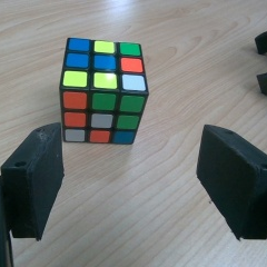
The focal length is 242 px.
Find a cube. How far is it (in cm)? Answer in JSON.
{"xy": [101, 91], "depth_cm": 14.9}
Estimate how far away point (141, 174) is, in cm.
18.0
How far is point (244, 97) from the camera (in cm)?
24.7
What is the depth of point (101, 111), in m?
0.163
